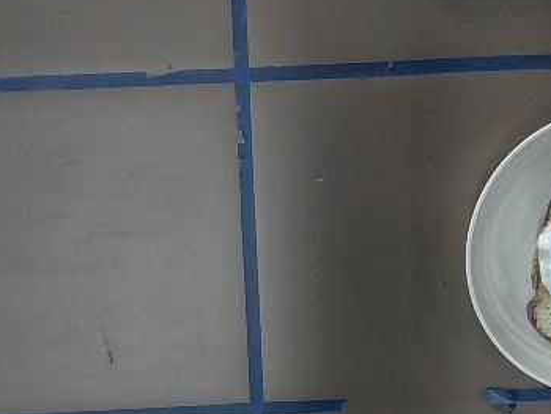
Input: What's the straight distance from point (x=101, y=399) over to point (x=320, y=359) in inches? Return JSON.
Output: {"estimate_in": 6.3}
Input: How far is point (x=436, y=236) from where the picture was taken in inches? Return JSON.
Output: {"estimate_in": 20.1}
Input: Along the viewing direction, how far away is point (x=321, y=260) in inches? Return JSON.
Output: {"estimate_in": 20.3}
